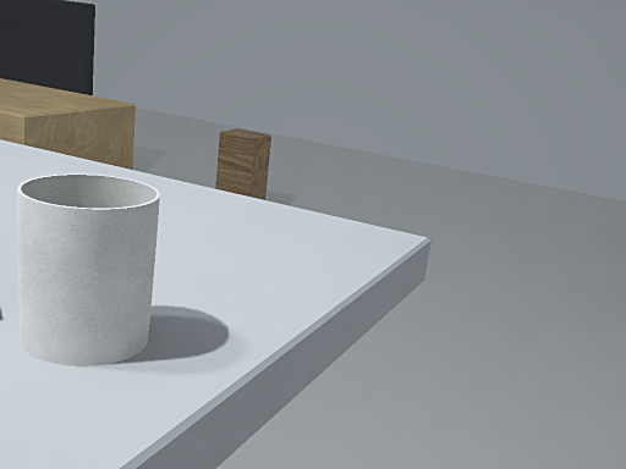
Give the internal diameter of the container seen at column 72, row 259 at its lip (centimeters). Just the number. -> 5
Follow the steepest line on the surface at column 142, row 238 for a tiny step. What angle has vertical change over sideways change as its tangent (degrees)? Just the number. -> 89
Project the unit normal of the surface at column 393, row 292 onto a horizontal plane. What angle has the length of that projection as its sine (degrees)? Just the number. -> 90
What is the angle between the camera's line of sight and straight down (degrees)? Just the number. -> 73
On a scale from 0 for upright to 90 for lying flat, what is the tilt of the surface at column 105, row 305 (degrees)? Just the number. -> 2
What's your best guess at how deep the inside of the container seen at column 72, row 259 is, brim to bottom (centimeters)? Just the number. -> 5
